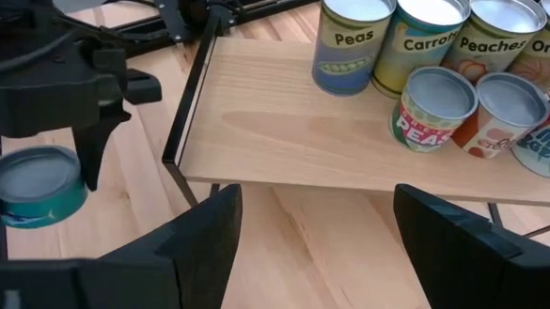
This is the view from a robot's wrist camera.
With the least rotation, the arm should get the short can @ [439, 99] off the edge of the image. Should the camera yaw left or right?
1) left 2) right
1) left
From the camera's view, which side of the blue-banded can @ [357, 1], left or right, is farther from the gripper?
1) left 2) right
2) right
